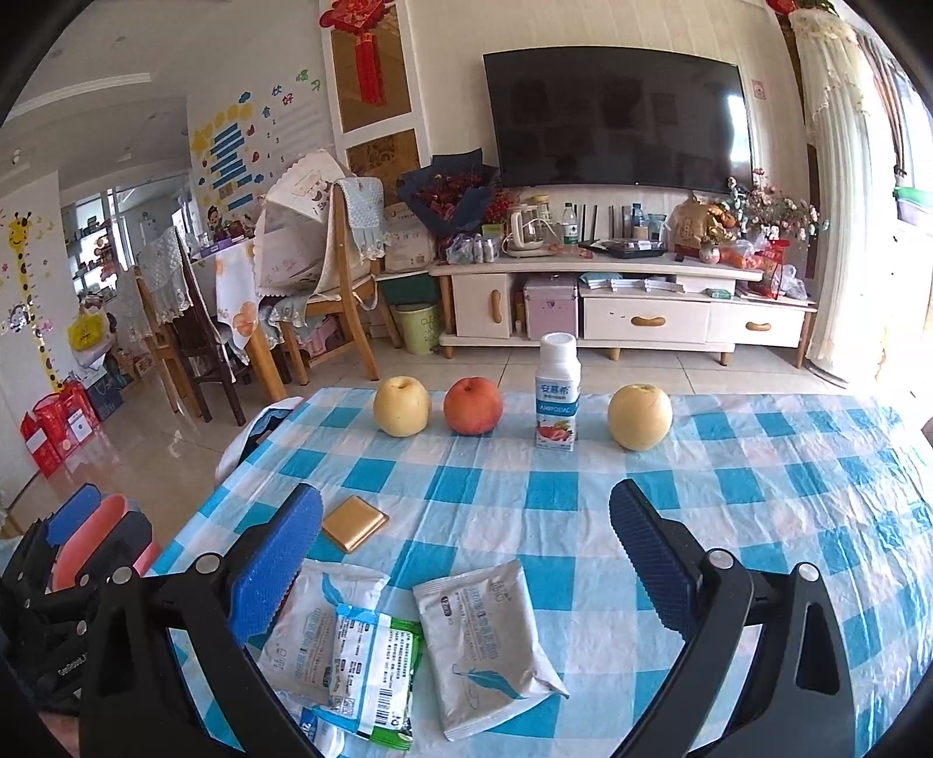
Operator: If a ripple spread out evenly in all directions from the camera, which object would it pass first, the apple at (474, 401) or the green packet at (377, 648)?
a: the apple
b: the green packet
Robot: b
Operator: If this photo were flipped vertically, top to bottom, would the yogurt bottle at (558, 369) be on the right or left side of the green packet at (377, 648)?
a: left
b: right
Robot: b
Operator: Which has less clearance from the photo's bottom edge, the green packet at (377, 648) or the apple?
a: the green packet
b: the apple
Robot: a
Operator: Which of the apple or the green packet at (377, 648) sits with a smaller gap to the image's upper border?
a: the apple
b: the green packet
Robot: a
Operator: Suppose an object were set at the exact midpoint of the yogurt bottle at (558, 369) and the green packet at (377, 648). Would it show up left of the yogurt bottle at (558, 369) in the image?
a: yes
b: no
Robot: a
